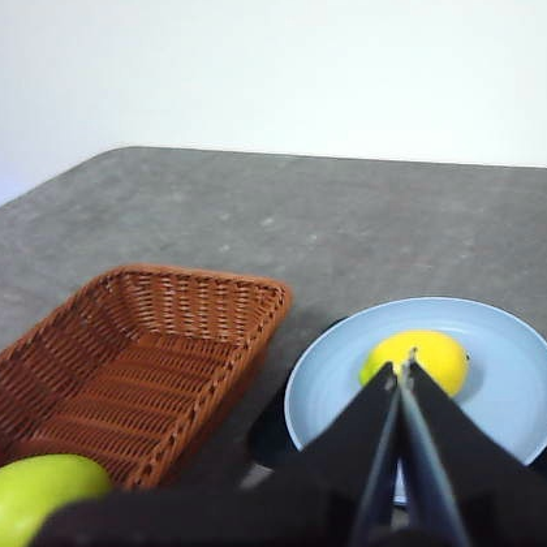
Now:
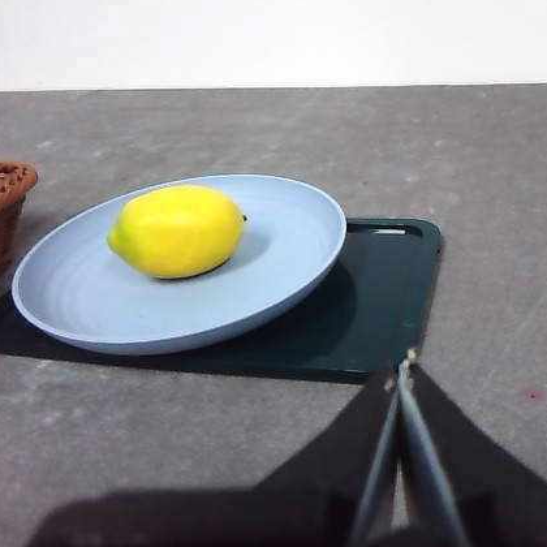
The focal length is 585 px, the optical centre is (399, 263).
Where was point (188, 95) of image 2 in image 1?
[382, 169]
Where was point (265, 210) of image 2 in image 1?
[475, 336]
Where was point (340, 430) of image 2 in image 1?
on the gripper
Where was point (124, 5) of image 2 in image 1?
[333, 87]
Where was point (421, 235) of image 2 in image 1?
out of view
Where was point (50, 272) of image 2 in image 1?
[307, 394]
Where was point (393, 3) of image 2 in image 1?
out of view
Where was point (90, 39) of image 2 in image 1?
[300, 114]
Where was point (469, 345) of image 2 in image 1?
out of view
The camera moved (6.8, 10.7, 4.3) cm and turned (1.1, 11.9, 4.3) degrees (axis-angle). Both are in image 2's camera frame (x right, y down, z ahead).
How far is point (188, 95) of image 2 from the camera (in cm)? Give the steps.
Same point in image 1: (382, 169)
Lens distortion: small
With the camera's turn undone = (382, 169) rotated by (-1.1, -11.9, -4.3) degrees = (251, 184)
Shift in y = 184 − 95 = 89 px
Pixels from centre = 184 − 263 = -79 px
Depth = (focal length × move down − pixels from centre × move ahead) / shift = (585 × 10.7 − (-79) × 4.3) / 89 = (6259.5 − (-339.7)) / 89 = 6599.2 / 89 = 74.1 cm
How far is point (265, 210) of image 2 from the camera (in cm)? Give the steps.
Same point in image 1: (475, 336)
Lens distortion: small
With the camera's turn undone = (475, 336) rotated by (-1.1, -11.9, -4.3) degrees = (359, 346)
Shift in y = 346 − 210 = 136 px
Pixels from centre = 346 − 263 = 83 px
Depth = (focal length × move down − pixels from centre × move ahead) / shift = (585 × 10.7 − 83 × 4.3) / 136 = (6259.5 − 356.9) / 136 = 5902.6 / 136 = 43.4 cm
